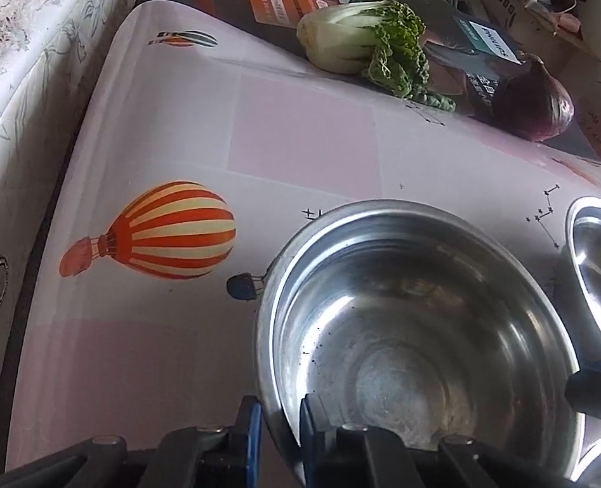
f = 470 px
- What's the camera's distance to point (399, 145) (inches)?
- ~13.4 inches
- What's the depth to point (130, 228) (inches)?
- ~9.3 inches
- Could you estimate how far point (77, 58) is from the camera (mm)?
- ~453 millimetres
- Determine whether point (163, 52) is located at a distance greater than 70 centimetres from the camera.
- No
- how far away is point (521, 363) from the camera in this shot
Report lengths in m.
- ~0.205 metres
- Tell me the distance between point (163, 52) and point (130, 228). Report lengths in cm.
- ~17.9 centimetres
